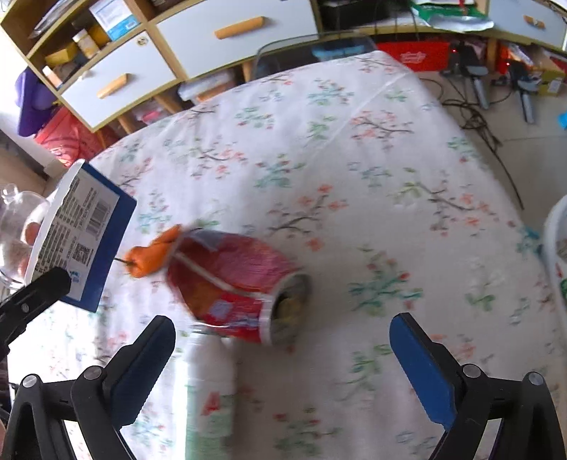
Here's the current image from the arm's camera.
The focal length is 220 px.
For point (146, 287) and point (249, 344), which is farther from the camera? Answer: point (146, 287)
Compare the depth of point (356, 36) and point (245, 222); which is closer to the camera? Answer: point (245, 222)
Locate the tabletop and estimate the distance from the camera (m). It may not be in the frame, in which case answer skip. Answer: (354, 149), 0.19 metres
